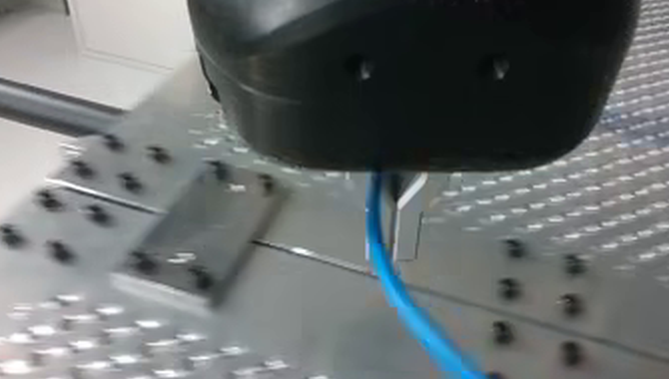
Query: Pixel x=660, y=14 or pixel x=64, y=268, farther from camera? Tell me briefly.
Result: Farther: pixel x=660, y=14
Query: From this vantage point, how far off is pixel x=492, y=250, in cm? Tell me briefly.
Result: 32.0 centimeters.
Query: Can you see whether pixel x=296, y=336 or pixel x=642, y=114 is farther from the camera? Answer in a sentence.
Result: Pixel x=642, y=114 is farther.
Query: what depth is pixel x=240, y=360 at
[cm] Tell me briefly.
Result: 25.7 centimeters, roughly.
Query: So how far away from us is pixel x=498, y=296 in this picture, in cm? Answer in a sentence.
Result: Its depth is about 29.4 centimeters.
